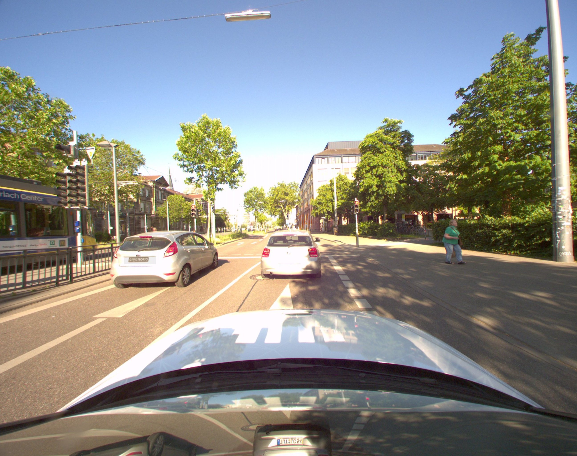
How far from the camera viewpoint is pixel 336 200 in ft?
113

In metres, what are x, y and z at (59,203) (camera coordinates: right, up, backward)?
(-10.02, 1.00, -9.28)

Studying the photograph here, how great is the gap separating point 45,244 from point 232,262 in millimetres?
7341

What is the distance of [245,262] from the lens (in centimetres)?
935

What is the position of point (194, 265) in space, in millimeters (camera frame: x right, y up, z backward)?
(-2657, -1052, -5874)

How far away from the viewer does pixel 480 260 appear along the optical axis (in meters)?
8.01

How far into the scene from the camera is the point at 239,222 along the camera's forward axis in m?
39.3

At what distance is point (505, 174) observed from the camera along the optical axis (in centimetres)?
1006

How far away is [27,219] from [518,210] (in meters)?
22.5

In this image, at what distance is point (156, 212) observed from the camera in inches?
2439

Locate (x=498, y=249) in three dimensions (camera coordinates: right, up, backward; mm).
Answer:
(9224, -1017, -9655)

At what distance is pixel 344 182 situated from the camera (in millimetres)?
36077

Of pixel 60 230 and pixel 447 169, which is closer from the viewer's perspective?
pixel 60 230

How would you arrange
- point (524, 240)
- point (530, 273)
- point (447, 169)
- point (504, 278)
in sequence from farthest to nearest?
point (447, 169) → point (524, 240) → point (530, 273) → point (504, 278)

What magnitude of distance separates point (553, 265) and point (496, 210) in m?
5.51

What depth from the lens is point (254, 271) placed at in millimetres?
7235

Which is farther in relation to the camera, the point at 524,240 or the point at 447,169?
the point at 447,169

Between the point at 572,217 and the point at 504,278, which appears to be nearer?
the point at 504,278

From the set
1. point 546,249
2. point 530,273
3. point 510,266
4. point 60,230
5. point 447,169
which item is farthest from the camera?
point 447,169

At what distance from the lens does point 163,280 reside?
5025 millimetres

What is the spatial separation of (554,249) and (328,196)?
29344 millimetres

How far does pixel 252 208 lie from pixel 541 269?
61286 millimetres

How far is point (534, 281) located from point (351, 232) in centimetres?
2428
